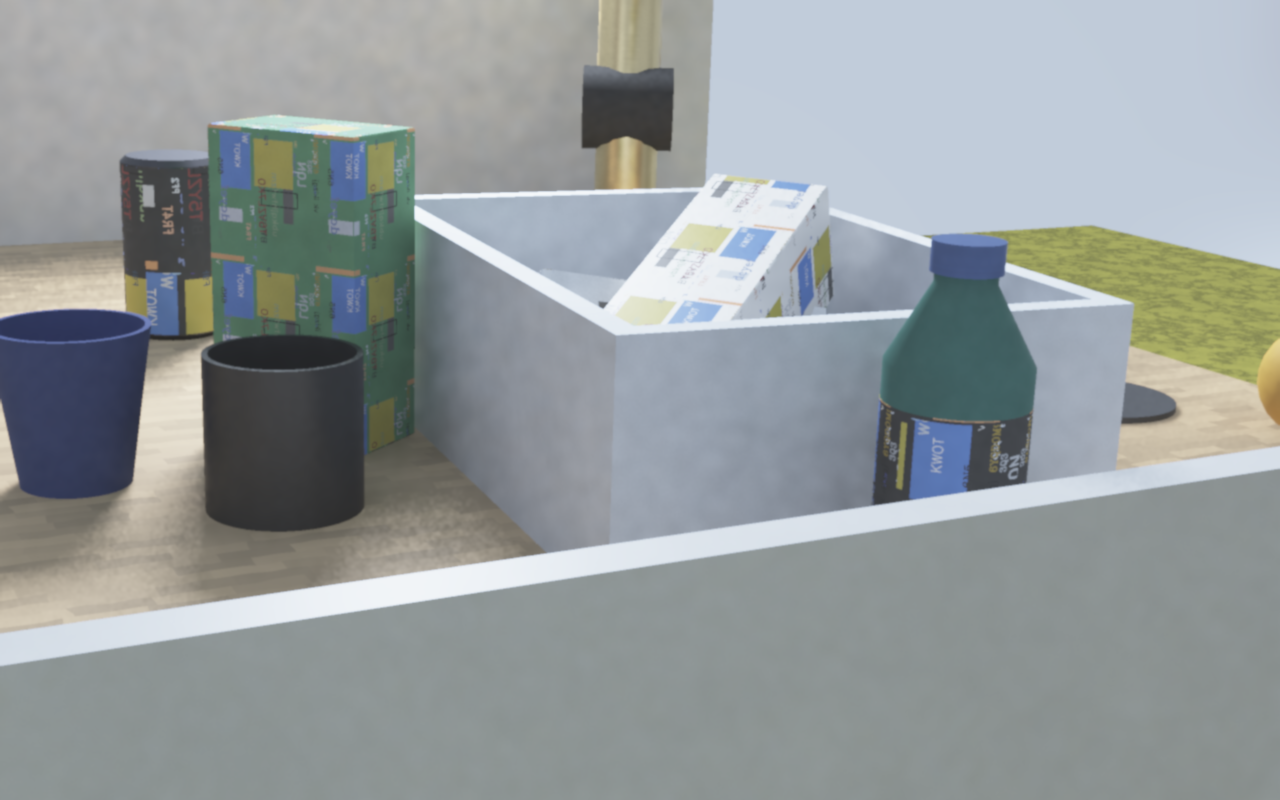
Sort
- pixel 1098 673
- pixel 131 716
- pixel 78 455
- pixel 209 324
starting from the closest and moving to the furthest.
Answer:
pixel 131 716
pixel 1098 673
pixel 78 455
pixel 209 324

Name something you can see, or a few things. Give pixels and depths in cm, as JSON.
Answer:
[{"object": "box", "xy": [320, 246], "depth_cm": 91.9}, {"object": "can", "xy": [167, 241], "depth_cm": 116.6}]

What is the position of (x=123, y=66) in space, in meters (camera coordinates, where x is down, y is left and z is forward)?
(-0.287, 0.445, 1.512)

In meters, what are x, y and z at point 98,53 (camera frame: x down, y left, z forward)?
(-0.296, 0.463, 1.500)

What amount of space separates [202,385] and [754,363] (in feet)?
0.889

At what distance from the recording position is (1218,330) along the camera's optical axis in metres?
5.312

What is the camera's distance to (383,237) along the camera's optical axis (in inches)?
36.78

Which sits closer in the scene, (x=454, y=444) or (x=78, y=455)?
(x=78, y=455)

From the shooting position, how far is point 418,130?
1.653 m

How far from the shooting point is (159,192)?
3.798 ft

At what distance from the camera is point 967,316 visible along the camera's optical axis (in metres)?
0.689

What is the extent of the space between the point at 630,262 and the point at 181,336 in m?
0.316

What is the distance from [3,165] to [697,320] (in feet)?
2.789

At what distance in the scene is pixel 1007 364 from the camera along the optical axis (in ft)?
2.257

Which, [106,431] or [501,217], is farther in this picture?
[501,217]

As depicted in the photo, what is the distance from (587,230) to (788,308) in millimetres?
198

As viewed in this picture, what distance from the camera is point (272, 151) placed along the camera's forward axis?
91.8 cm

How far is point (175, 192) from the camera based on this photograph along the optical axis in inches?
45.65
